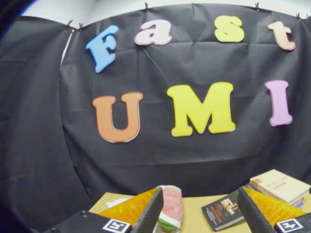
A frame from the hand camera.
closest between pixel column 253, row 98 and the dark book at column 221, row 213: The dark book at column 221, row 213
camera proximity pixel column 272, row 134 vs pixel column 84, row 139: Pixel column 272, row 134
distance camera to pixel column 111, row 69: 93cm
pixel column 274, row 56–the dark book at column 221, row 213 distance: 102cm
depth to pixel column 298, row 64: 59cm
depth to pixel column 146, row 46: 86cm
3D dist pixel column 84, row 139 to pixel column 253, row 98: 107cm
